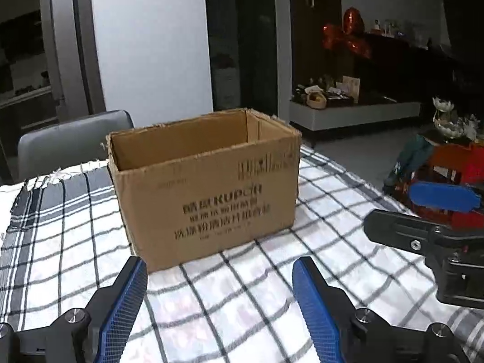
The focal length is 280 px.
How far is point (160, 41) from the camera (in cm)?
126.4
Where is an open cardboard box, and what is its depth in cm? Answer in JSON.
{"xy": [209, 186], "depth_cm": 31.6}
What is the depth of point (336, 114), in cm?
235.6
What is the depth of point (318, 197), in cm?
47.9
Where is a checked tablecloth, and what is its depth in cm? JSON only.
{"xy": [205, 312], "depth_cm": 29.4}
